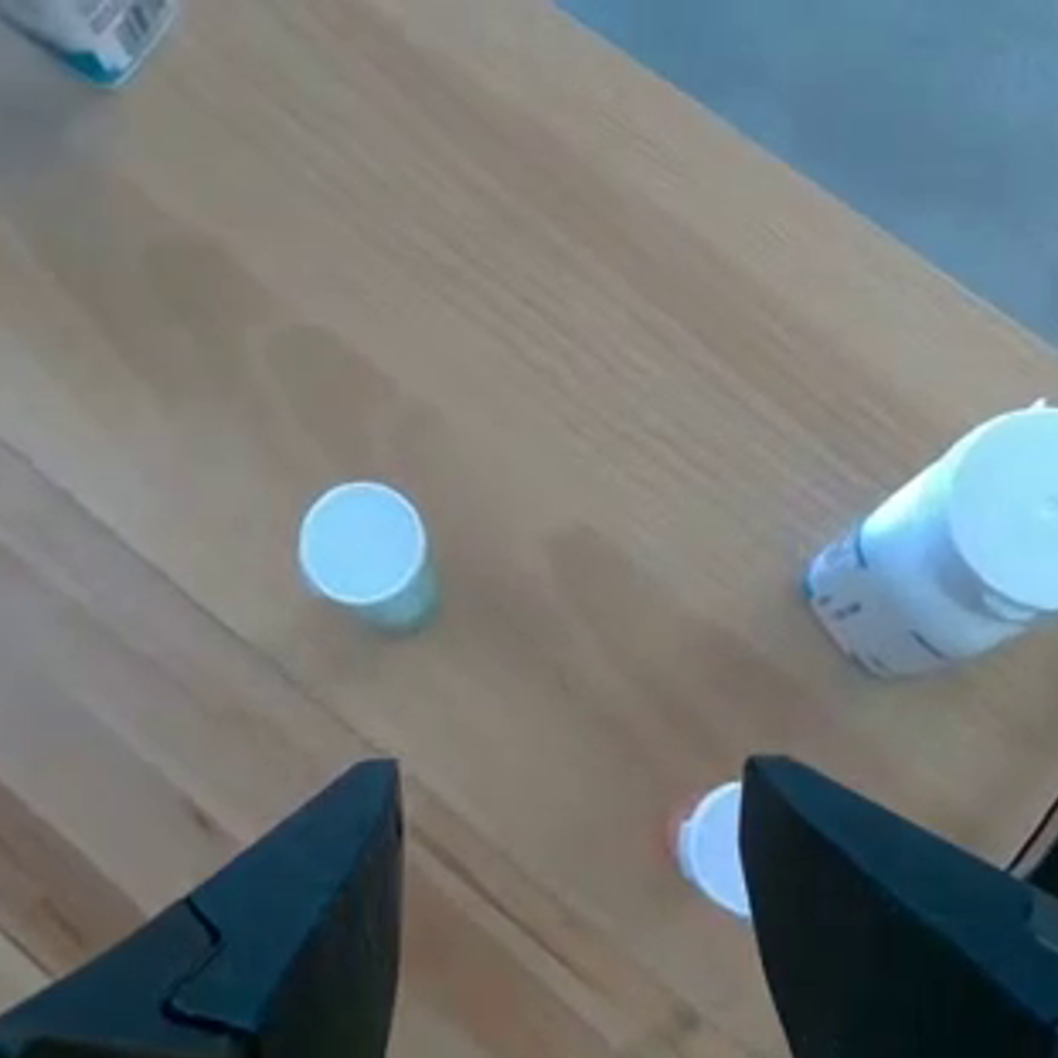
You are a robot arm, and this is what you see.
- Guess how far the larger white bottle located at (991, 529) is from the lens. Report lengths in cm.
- 20.4 cm.
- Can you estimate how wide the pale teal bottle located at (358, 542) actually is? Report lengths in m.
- 0.028 m.
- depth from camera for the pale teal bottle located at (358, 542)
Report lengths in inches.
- 9.1 in.
